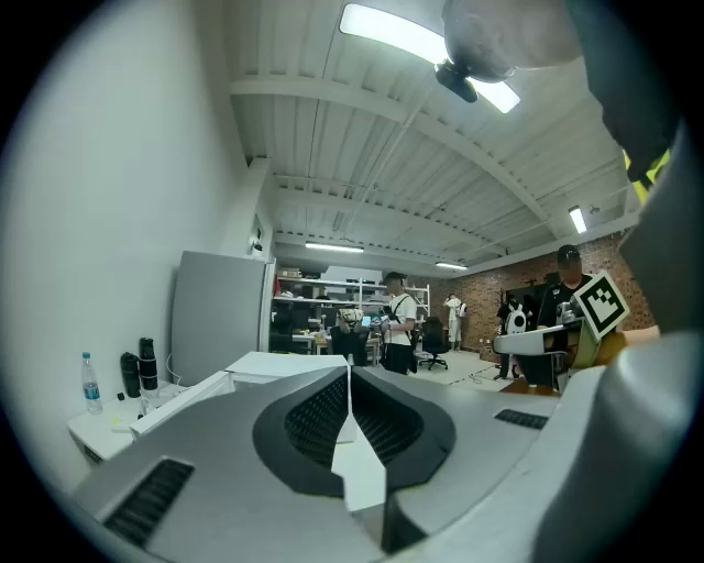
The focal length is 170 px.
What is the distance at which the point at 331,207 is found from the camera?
2.324 metres

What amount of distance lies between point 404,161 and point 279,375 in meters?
2.203

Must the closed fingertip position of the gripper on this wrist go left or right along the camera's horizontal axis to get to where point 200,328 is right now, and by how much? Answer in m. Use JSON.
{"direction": "left", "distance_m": 0.785}

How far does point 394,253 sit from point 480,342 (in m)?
3.711

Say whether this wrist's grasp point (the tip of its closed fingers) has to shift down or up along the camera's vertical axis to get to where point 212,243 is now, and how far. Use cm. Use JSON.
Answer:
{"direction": "up", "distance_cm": 36.8}

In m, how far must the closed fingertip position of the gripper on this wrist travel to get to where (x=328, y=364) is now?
0.603

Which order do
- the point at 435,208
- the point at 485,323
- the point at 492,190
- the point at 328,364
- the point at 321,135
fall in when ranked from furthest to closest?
the point at 485,323 → the point at 435,208 → the point at 492,190 → the point at 321,135 → the point at 328,364

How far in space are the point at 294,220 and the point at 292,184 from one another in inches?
39.95

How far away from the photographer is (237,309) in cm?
76.2

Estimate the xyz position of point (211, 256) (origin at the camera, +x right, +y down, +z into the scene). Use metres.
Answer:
(-0.759, -0.135, 0.738)

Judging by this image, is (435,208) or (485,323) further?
(485,323)

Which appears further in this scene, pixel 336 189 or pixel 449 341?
pixel 449 341

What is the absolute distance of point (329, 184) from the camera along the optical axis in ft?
6.830

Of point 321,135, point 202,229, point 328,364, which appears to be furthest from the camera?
point 321,135

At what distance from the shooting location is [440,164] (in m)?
1.577

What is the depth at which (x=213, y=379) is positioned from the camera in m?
0.344

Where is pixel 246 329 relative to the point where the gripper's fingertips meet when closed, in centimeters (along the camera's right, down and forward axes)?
(-55.8, 19.7, 65.9)

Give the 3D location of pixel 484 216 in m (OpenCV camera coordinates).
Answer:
(2.373, -1.179, 2.407)

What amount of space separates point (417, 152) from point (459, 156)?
49.7 centimetres

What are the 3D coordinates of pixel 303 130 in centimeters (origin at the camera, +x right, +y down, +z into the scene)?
(-48.8, -150.8, 127.7)

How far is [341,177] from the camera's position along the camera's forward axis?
195.1cm

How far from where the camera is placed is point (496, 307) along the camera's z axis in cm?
380.8

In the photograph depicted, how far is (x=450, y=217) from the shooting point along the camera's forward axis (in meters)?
2.630

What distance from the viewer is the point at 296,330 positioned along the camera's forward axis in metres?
2.971

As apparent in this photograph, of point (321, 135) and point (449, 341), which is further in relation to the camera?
point (449, 341)

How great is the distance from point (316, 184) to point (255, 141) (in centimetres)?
94.7

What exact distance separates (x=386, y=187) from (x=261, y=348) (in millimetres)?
2310
